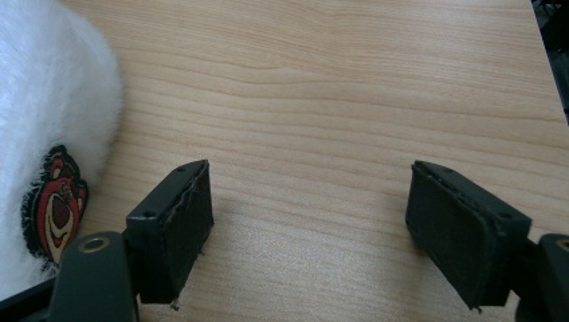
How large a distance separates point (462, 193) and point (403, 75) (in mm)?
85

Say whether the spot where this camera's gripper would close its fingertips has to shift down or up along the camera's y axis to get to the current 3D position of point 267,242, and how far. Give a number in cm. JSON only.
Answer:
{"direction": "down", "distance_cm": 2.1}

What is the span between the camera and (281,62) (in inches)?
5.63

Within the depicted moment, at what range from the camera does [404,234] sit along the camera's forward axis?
101mm

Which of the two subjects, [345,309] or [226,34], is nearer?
[345,309]

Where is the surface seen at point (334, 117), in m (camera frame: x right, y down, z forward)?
(0.022, -0.019, 0.126)

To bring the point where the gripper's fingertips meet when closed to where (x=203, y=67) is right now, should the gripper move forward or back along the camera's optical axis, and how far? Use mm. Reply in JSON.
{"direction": "forward", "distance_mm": 29}

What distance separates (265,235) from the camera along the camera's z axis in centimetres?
10.0

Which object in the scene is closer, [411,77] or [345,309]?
[345,309]

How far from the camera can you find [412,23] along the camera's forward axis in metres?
0.157

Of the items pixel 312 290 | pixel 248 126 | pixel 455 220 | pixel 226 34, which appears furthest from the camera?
pixel 226 34

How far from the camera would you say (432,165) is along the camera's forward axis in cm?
8.5

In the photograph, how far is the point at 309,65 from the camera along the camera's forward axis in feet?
0.466

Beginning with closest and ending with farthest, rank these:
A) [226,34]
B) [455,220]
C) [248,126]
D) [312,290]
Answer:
[455,220] < [312,290] < [248,126] < [226,34]

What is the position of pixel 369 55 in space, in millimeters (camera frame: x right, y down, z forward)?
(43, -52, 145)

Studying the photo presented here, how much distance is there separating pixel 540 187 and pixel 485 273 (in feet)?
0.242

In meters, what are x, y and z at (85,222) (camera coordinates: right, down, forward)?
(-0.071, 0.022, 0.104)

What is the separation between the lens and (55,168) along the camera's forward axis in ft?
0.300

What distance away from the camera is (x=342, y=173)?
0.112 m

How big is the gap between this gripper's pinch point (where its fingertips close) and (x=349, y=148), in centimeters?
2.2

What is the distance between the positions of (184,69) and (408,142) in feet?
0.356

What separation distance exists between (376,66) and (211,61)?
81mm

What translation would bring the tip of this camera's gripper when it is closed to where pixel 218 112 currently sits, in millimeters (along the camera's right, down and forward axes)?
(-38, -28, 16)

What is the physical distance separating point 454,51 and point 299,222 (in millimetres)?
119

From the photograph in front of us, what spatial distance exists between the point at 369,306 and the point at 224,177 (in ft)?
0.217

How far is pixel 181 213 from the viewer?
0.069m

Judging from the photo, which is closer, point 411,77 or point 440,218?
point 440,218
